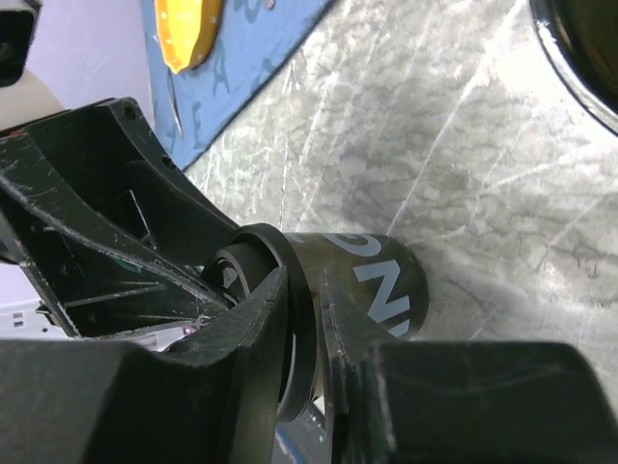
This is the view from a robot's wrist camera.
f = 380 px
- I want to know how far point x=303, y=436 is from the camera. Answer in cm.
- About 34.5 cm.
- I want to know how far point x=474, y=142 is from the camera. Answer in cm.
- Around 18.1 cm.
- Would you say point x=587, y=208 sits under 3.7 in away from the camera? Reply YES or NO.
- NO
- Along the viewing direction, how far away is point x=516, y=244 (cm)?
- Point x=516, y=244 sits about 16.9 cm away.
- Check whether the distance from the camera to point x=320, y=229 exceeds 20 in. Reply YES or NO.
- NO
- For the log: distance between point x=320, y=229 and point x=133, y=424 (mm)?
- Around 260 mm, point to point.
